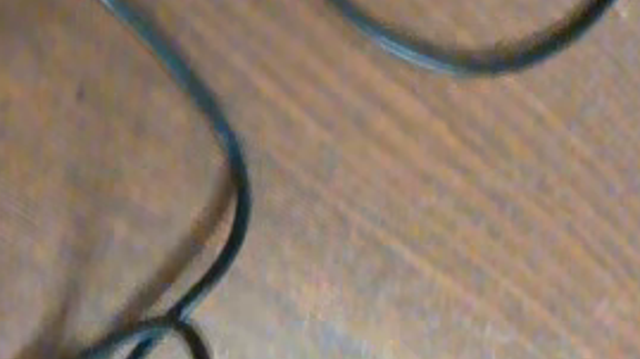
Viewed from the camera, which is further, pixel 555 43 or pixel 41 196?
pixel 555 43

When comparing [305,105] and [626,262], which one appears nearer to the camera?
[305,105]

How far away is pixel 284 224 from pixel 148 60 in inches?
1.88

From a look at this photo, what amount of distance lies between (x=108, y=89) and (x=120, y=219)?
0.090 ft

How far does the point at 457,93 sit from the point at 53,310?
0.342 feet

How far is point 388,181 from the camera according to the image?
18.4 cm

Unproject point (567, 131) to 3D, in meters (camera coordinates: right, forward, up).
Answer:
(0.063, 0.202, 0.012)

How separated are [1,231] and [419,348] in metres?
0.103

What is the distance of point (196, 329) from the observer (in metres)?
0.171

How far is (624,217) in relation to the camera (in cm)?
21.4

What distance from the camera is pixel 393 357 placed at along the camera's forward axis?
7.59 inches

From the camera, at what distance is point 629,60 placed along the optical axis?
0.675ft

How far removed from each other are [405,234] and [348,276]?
1.7cm

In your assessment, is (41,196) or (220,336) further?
(220,336)

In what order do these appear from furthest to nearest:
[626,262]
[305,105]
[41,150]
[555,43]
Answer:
[626,262]
[555,43]
[305,105]
[41,150]

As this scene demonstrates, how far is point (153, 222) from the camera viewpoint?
0.163 m

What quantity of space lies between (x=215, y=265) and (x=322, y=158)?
3.4 cm

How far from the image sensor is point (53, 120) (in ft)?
0.498

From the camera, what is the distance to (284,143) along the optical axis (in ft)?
0.564

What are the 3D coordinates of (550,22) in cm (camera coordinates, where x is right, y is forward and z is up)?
(5.7, 19.4, 3.9)

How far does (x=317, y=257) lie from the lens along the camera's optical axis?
180mm

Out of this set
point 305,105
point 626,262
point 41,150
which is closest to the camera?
point 41,150

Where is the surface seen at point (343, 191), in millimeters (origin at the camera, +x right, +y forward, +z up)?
(5, 180, -3)
